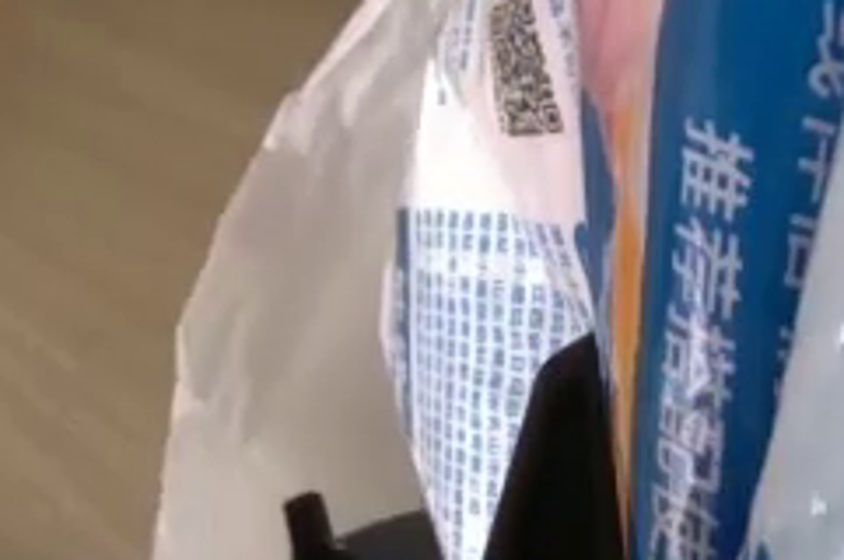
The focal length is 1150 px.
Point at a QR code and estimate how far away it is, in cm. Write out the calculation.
Location: (516, 50)
Opposite edges: (501, 2), (535, 135)
Size in the image = √((535 − 501)² + (135 − 2)²) = 137 px
Actual size ≈ 1.5 cm
Distance = focal length × actual size ÷ size in the image = 1150 × 1.5 ÷ 137 = 12.6 cm
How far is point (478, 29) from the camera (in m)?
0.135
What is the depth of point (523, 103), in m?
0.126
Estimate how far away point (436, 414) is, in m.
0.152
